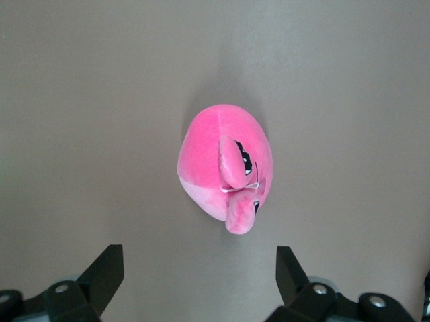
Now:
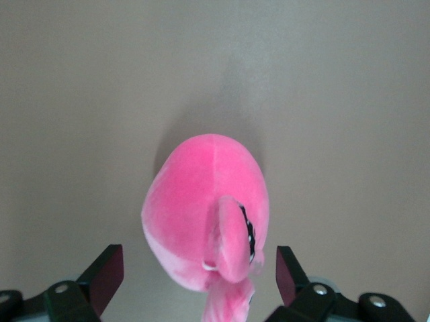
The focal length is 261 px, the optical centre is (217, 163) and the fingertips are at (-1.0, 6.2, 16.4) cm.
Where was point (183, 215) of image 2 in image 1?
[203, 159]
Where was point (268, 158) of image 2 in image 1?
[267, 117]
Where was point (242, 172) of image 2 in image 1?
[241, 124]
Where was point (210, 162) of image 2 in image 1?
[216, 121]
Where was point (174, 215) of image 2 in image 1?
[197, 161]
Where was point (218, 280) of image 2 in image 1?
[233, 197]
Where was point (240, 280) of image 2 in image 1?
[242, 186]
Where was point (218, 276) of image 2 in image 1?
[232, 193]
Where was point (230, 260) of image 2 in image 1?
[229, 169]
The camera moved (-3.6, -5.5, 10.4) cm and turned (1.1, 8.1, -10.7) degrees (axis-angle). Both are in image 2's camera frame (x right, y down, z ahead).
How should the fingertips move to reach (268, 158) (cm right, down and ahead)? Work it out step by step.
In image 1: (267, 117)
Lens distortion: small
Corrected for the turn = (267, 117) rotated by (-1.1, -8.1, 10.7) degrees = (237, 129)
Shift in x = 237 − 268 = -31 px
Pixels from centre = 237 − 217 = 20 px
Depth = (focal length × move right − pixels from centre × move ahead) / shift = (261 × (-3.6) − 20 × 10.4) / (-31) = (-939.6 − 208) / (-31) = -1147.6 / (-31) = 37.0 cm
Right of the camera = (x − centre x) × depth / focal length = (268 − 217) × 37.0 / 261 = 7.2 cm
Down from the camera = (y − centre y) × depth / focal length = (158 − 163) × 37.0 / 261 = -0.7 cm
From the fingertips = (right, down, depth) − fingertips = (7.2, -0.7, 37.0) − (-1.0, 6.2, 16.4) = (8.2, -6.9, 20.6) cm
Would closing now pinch that exact spot? no
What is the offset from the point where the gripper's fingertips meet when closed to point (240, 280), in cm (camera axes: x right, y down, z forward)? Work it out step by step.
In image 1: (242, 186)
Lens distortion: small
Corrected for the turn = (242, 186) rotated by (-1.1, -8.1, 10.7) degrees = (200, 192)
Shift in y = 192 − 280 = -88 px
Pixels from centre = 192 − 163 = 29 px
Depth = (focal length × move down − pixels from centre × move ahead) / shift = (261 × (-5.5) − 29 × 10.4) / (-88) = (-1435.5 − 301.6) / (-88) = -1737.1 / (-88) = 19.7 cm
Right of the camera = (x − centre x) × depth / focal length = (240 − 217) × 19.7 / 261 = 1.7 cm
Down from the camera = (y − centre y) × depth / focal length = (280 − 163) × 19.7 / 261 = 8.8 cm
From the fingertips = (right, down, depth) − fingertips = (1.7, 8.8, 19.7) − (-1.0, 6.2, 16.4) = (2.7, 2.6, 3.3) cm
Would closing now pinch that exact spot? no
